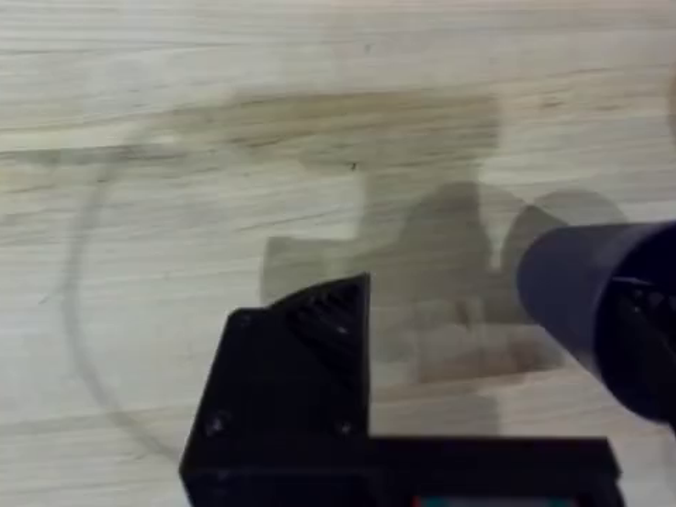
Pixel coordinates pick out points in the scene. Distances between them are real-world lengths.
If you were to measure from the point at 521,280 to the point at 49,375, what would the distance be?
0.836 feet

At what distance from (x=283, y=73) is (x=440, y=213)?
0.11 m

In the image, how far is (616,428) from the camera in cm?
28.8

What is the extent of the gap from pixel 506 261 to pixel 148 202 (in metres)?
0.19

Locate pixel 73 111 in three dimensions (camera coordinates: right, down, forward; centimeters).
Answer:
(-13.2, -7.1, 26.9)

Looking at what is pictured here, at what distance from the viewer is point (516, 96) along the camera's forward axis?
0.887 feet

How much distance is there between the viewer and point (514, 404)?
286mm

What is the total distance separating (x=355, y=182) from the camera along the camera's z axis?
0.27 meters

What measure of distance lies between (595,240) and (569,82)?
0.11 m

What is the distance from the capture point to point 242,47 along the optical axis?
10.50 inches

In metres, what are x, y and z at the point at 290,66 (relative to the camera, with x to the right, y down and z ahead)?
(-0.024, -0.096, 0.268)

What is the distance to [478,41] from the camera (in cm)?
26.8

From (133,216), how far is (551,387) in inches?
9.73

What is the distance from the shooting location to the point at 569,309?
20.2 cm

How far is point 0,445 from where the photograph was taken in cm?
28.3

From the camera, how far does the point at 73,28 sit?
0.27 m

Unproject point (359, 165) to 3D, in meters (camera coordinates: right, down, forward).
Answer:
(0.012, -0.047, 0.272)

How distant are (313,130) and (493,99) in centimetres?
9.8
